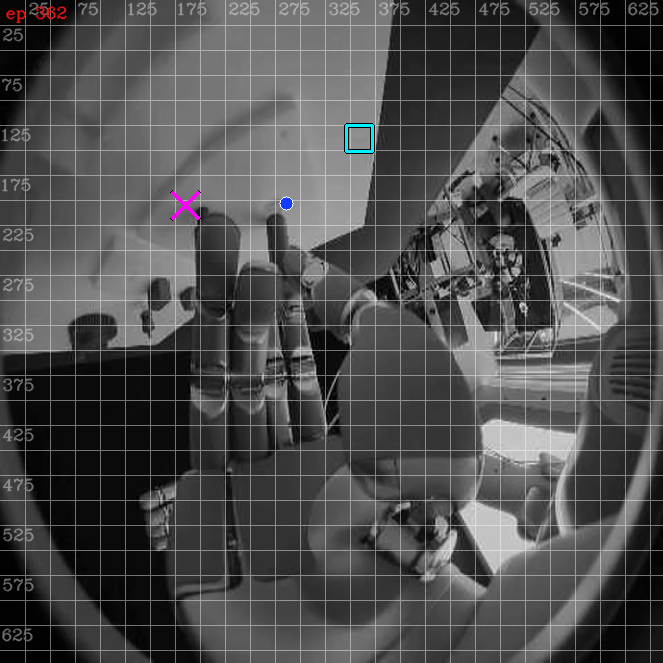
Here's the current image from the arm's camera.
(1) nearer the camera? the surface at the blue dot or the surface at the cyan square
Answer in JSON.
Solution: {"answer": "surface at the cyan square"}
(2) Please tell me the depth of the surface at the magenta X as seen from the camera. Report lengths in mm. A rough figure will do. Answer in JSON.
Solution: {"answer_mm": 82}
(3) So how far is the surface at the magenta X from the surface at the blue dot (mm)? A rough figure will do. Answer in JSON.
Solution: {"answer_mm": 73}
